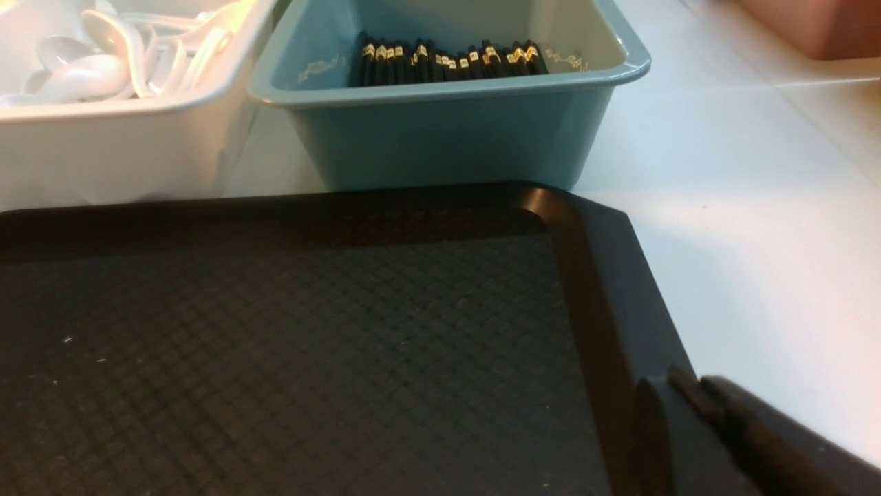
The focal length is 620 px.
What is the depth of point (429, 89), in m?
0.35
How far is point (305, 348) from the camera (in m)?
0.32
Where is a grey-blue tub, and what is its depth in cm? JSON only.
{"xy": [447, 138], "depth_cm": 37.9}
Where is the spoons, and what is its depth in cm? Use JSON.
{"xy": [103, 58], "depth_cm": 46.8}
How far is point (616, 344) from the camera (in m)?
0.28
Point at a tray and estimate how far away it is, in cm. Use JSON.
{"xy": [275, 344], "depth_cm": 31.9}
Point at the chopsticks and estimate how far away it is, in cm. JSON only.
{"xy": [447, 58], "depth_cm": 57.1}
